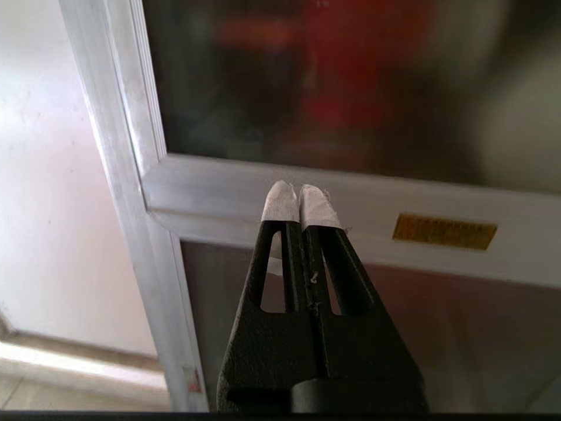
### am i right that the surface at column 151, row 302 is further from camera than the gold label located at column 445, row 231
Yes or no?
Yes

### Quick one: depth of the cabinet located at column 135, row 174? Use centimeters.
38.7 cm

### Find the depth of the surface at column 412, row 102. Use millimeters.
301 mm

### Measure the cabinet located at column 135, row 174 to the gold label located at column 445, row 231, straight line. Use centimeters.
31.0 cm

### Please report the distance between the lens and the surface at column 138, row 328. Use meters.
0.965 m

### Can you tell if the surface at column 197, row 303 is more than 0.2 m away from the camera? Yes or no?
Yes

